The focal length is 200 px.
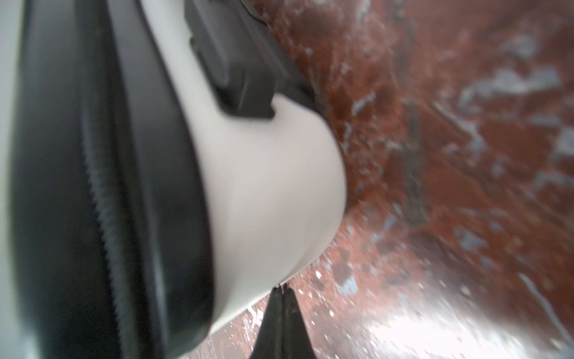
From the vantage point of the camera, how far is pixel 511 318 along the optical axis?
0.239 feet

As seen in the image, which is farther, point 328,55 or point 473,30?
point 328,55

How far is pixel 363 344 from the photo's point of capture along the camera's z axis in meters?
0.123

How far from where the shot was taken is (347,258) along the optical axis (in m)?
0.126

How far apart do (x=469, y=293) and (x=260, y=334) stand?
8.4 centimetres

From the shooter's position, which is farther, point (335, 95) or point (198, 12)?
point (335, 95)

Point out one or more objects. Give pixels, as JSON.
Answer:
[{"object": "black zipper band", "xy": [102, 202]}, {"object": "white shell", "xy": [270, 186]}]

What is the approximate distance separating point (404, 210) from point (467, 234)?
0.023 meters

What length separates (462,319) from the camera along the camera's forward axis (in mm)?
84

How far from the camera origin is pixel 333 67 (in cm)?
12.0

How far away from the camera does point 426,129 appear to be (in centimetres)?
8.7

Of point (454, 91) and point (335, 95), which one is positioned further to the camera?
point (335, 95)

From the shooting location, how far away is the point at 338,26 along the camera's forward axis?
0.377 ft

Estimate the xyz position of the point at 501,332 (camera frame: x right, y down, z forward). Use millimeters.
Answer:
(83, 52, 75)

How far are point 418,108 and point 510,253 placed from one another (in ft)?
0.197

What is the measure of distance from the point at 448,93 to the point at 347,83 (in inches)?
1.90

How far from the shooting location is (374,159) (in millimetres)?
106

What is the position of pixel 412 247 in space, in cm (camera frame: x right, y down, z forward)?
(6.4, 2.9, 9.6)
